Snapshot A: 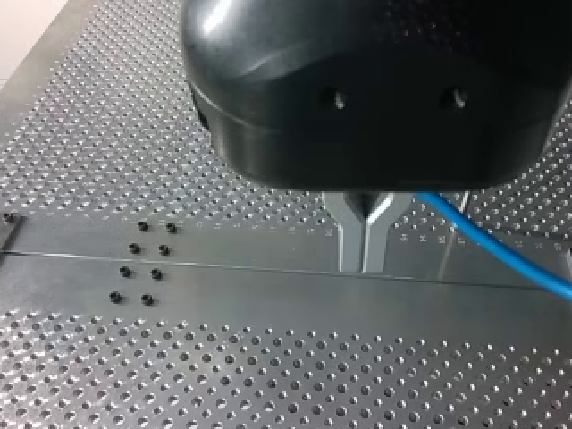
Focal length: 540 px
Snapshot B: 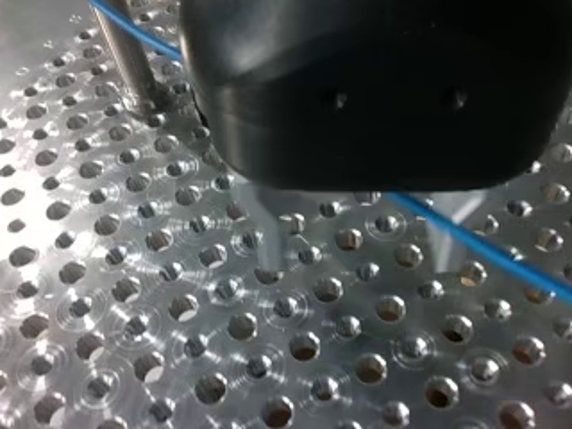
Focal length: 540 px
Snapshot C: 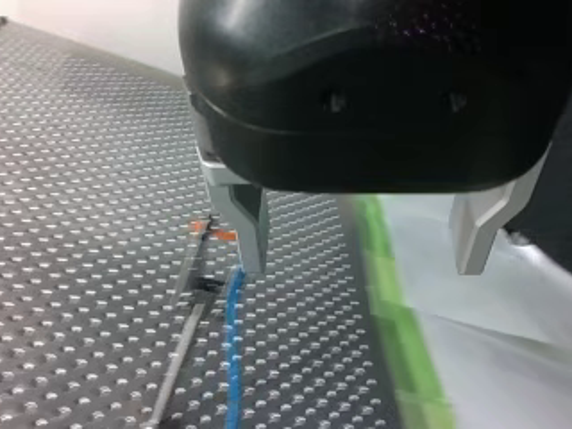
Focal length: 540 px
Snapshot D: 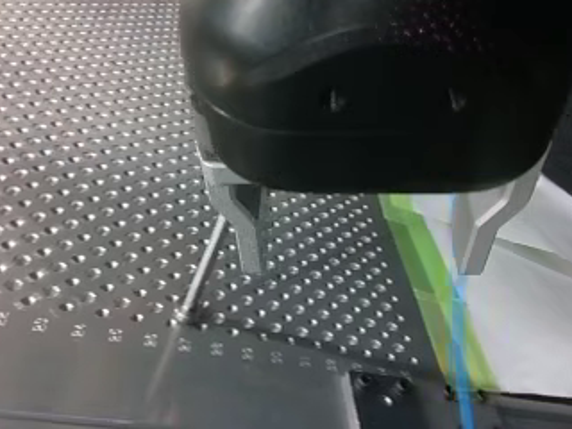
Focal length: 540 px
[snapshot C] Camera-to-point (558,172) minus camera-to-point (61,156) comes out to 25.0cm.
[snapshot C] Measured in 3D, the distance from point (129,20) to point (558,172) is 71.8cm.
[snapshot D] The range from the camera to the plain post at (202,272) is 32.8cm.
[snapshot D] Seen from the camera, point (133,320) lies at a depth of 33.4cm.
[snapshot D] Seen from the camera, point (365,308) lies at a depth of 42.0cm.
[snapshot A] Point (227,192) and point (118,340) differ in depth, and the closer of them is point (118,340).
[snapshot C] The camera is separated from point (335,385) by 44.2cm.
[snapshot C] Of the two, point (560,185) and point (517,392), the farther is point (560,185).
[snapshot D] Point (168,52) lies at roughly 62.4cm from the camera.
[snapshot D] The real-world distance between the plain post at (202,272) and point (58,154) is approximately 17.2cm.
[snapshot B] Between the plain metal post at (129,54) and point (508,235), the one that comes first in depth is point (508,235).
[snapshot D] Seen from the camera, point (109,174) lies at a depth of 42.9cm.
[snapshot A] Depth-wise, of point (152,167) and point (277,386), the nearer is point (277,386).
